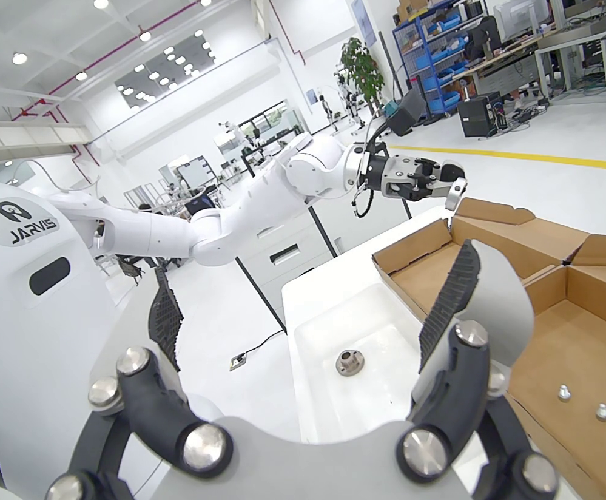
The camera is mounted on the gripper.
- Of the surface at <328, 377> and the surface at <600, 162>, which is a longer way from the camera?
- The surface at <600, 162>
- Can you tell if the surface at <233, 329> is more than 1.2 metres away from the camera? (yes/no)
- Yes
- Estimate the distance from the camera to the surface at <15, 253>. Use m.
- 0.30 metres
- The surface at <237, 347> or the surface at <403, 13>: which one is nearer the camera?
- The surface at <237, 347>
- Can you estimate how far the surface at <328, 377> is from the surface at <403, 13> in m?
- 5.58 metres
- What is the depth value of the surface at <33, 64> in m?
- 4.92 metres
- how far is the surface at <15, 253> from the surface at <33, 64> in real life
Use m.
- 7.08 metres
